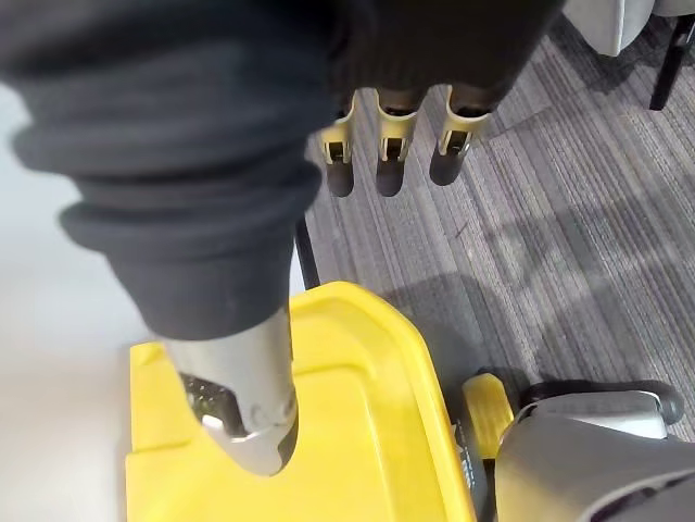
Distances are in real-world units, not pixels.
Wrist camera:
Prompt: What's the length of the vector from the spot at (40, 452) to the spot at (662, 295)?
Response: 74.9 cm

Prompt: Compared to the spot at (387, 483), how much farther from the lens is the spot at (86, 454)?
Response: 12.8 cm

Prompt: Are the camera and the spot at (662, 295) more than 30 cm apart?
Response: yes

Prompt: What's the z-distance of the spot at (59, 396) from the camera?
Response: 31.8 cm

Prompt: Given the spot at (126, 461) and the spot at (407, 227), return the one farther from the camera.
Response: the spot at (407, 227)

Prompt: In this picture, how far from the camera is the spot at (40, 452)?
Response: 29.0 cm

